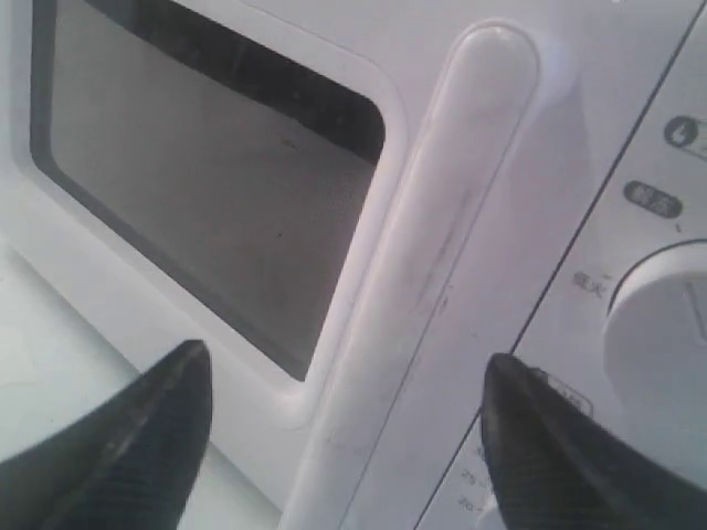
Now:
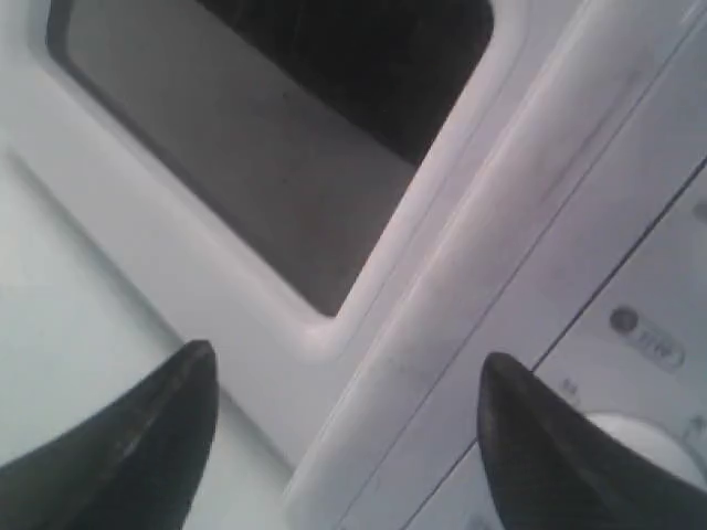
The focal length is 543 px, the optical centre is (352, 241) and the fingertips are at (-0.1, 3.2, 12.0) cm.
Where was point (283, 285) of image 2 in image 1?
[257, 350]
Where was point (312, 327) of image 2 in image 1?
[283, 393]
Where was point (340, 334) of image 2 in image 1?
[307, 401]
